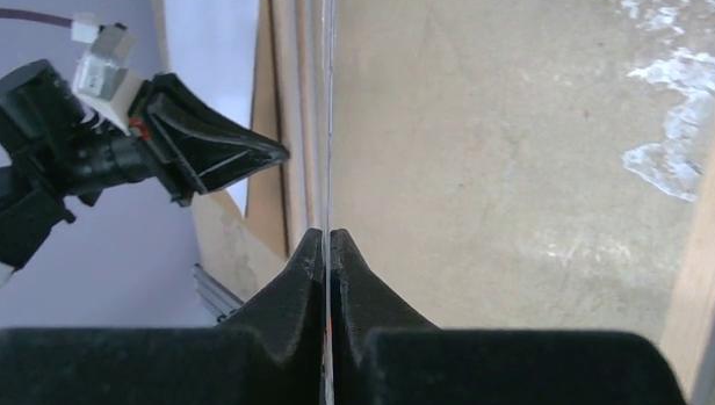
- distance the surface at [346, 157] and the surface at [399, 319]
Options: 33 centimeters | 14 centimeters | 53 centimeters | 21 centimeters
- 33 centimeters
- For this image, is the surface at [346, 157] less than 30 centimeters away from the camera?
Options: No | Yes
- No
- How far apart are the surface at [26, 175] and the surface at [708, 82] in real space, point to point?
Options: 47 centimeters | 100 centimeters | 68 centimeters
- 47 centimeters
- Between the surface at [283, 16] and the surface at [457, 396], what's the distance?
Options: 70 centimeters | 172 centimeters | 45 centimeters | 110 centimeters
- 45 centimeters
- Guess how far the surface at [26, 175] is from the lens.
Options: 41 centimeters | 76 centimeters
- 41 centimeters
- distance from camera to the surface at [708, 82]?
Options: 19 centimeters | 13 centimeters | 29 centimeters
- 19 centimeters
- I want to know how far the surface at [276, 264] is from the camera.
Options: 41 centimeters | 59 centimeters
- 59 centimeters
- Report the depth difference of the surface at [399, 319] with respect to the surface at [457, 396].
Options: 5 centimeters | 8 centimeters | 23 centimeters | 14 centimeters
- 5 centimeters
